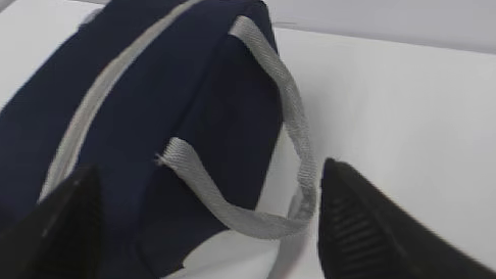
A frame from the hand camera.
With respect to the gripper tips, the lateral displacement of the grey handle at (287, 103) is 61mm right.
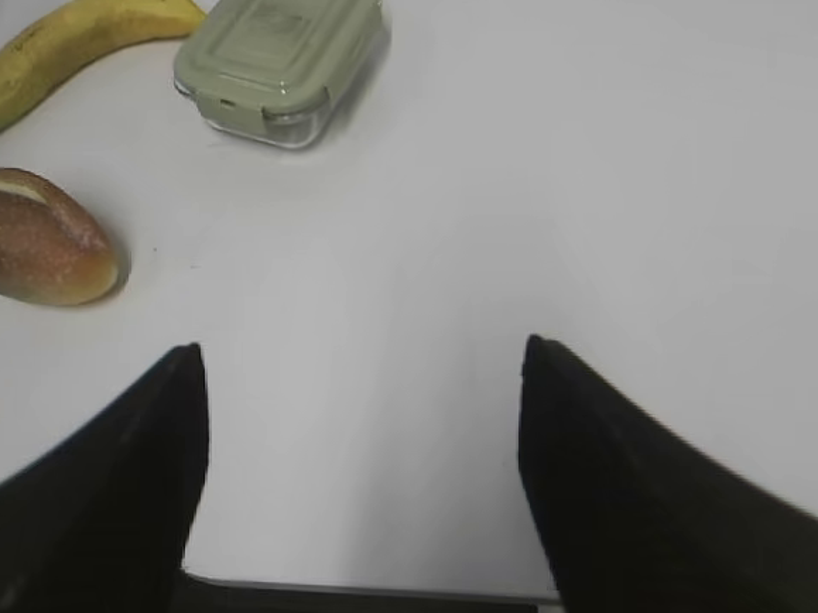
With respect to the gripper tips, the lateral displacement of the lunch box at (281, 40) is 44mm left.
